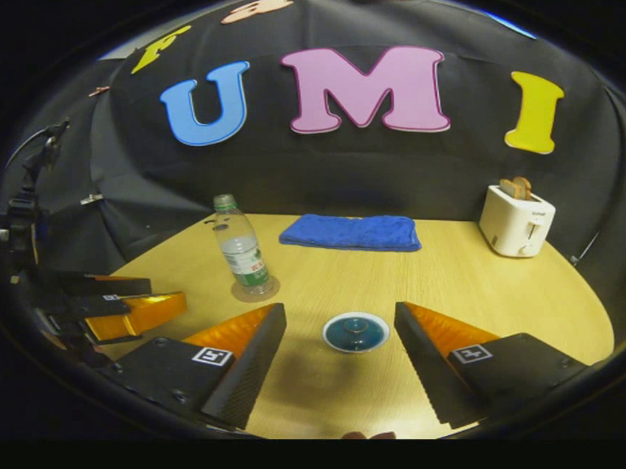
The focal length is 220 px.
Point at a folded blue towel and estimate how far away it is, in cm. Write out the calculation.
Position in the image: (351, 233)
Edges: (283, 231), (417, 234)
Span in pixels = sqrt((417 - 283)^2 + (234 - 231)^2) = 134 px
True span: about 33.9 cm
Distance from the camera = focal length * true span / span in pixels = 220 * 33.9 / 134 = 55.7 cm
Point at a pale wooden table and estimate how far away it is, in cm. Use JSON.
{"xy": [488, 284], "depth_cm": 33.7}
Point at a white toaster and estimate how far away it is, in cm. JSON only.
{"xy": [516, 227], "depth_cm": 34.9}
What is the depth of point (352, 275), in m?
0.414
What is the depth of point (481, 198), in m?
0.475
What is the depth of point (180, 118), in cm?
43.0
